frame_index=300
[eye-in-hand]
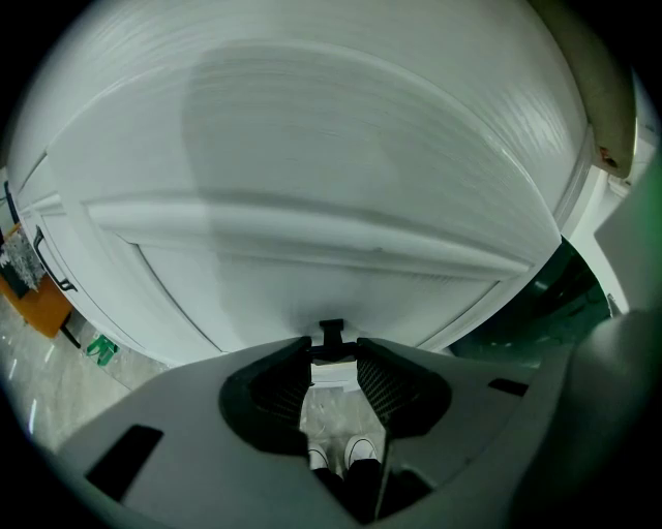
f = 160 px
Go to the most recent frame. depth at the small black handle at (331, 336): 0.108 m
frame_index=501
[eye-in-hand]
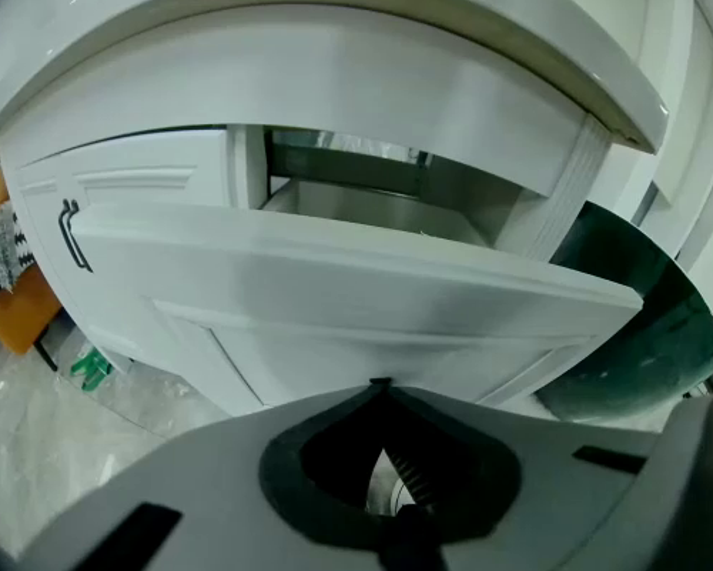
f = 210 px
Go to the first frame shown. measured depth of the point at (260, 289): 0.093 m
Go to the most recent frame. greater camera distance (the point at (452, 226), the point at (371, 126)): the point at (452, 226)
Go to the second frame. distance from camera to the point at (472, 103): 0.111 m
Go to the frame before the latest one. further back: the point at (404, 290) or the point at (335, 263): the point at (404, 290)
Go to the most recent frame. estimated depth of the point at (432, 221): 0.281 m
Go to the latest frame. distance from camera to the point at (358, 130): 0.134 m
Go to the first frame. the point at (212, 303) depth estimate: 0.098 m
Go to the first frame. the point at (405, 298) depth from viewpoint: 0.108 m
